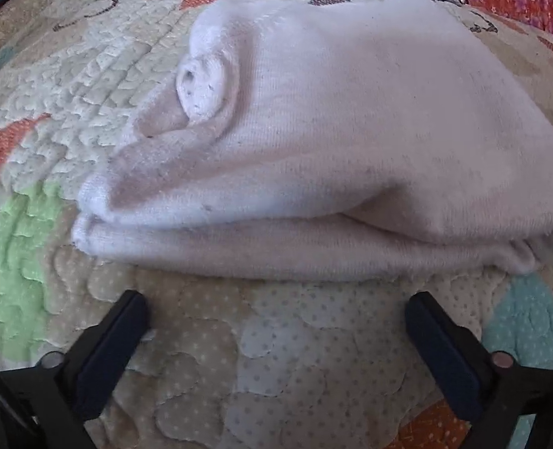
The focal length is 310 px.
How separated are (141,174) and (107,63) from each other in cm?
20.1

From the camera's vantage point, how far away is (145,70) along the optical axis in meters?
0.209

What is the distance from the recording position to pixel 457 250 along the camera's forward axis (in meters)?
0.098

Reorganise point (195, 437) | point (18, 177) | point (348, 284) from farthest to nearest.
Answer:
point (18, 177) > point (348, 284) > point (195, 437)

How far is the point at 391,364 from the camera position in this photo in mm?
96

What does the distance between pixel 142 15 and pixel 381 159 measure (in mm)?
346

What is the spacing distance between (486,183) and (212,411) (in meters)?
0.124

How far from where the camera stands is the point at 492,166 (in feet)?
0.312

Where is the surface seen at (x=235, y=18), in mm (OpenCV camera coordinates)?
(-24, -119, 147)

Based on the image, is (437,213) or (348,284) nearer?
(437,213)

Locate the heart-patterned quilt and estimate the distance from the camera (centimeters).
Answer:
(282,369), 9.6 centimeters

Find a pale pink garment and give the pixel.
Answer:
(332,150)

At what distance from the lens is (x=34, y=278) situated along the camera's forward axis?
107 millimetres

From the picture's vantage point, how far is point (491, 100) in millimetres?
112

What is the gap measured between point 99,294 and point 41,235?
2.04 inches

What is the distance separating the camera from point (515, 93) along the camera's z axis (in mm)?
111

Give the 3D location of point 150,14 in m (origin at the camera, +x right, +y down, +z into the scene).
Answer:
(-0.150, -0.243, 0.274)

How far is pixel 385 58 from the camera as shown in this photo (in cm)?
13.4

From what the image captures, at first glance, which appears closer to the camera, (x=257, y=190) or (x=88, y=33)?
(x=257, y=190)
